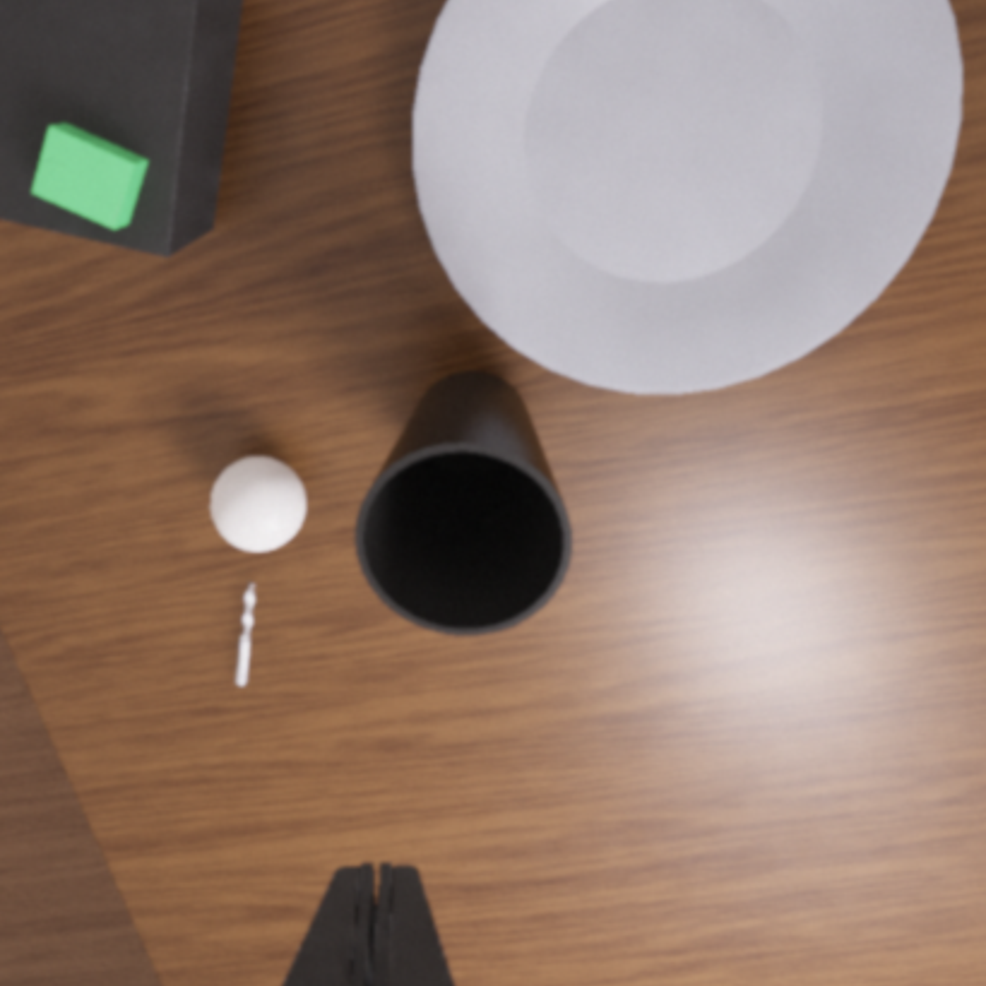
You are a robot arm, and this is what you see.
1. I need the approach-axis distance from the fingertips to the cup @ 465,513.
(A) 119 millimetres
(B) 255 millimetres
B
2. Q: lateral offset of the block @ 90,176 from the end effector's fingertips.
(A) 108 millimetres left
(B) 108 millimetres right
A
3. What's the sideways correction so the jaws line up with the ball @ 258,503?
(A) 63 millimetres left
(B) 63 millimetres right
A
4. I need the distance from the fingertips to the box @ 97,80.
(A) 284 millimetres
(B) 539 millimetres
A
